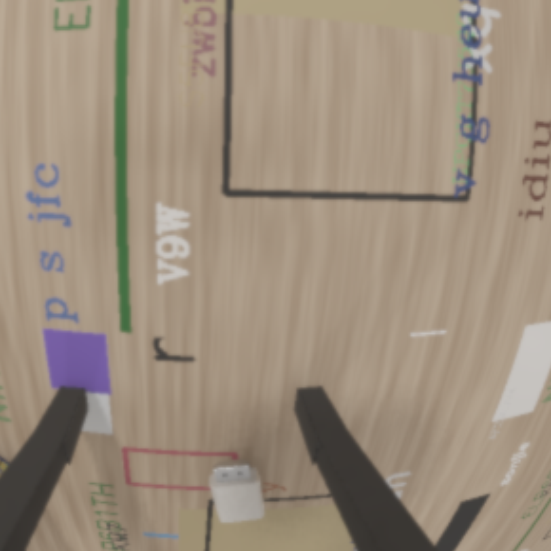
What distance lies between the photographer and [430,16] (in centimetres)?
11.9

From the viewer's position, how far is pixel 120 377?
5.90 inches

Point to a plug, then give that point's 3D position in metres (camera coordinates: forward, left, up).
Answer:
(236, 491), at (0.167, 0.012, -0.092)

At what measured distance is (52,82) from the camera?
10.9 cm

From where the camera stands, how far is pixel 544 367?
0.602 ft

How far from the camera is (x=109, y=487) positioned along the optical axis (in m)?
0.172

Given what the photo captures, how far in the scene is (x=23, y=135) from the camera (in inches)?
4.48

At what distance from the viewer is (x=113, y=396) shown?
153mm

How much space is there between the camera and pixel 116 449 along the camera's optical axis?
0.163m

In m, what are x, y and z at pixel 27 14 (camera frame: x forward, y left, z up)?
(0.099, 0.076, 0.081)
